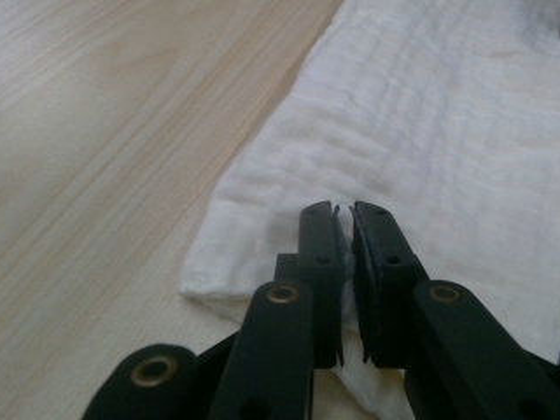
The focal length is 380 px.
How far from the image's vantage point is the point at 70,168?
0.127m

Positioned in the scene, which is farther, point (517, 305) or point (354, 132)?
point (354, 132)

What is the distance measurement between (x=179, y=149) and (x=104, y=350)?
2.58 inches

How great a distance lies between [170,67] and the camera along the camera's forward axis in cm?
14.9

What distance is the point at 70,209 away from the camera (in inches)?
4.76

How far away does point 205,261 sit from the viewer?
0.332 feet

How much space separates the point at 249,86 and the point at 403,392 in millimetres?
115

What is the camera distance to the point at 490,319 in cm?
6.0

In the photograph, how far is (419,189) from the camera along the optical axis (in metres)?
0.104

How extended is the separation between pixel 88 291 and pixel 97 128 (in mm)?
57

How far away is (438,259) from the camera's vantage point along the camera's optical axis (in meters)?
0.093

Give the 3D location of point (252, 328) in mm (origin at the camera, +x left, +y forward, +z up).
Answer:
(4, 62, -19)

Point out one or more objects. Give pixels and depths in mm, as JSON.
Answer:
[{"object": "white cloth", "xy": [478, 149], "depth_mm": 118}]

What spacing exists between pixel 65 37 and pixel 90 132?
0.050 m

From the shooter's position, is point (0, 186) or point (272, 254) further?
point (0, 186)

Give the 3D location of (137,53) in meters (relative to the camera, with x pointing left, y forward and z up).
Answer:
(0.055, 0.152, 0.061)

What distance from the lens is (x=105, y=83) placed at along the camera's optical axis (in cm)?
14.4

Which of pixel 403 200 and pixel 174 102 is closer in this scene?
pixel 403 200
